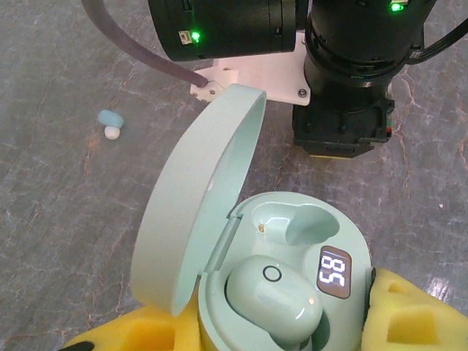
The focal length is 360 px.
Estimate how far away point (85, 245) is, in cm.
26.2
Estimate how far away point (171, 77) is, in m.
0.346
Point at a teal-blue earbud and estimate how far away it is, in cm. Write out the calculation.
Location: (110, 122)
Endpoints: (98, 120), (121, 129)
Span in the image = sqrt((121 - 98)^2 + (129 - 120)^2) = 25 px
Real span: about 2.0 cm
Distance from the camera = focal length * real span / span in the image = 360 * 2.0 / 25 = 28.8 cm
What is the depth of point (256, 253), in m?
0.087
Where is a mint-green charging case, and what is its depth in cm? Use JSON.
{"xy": [233, 336], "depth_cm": 6.7}
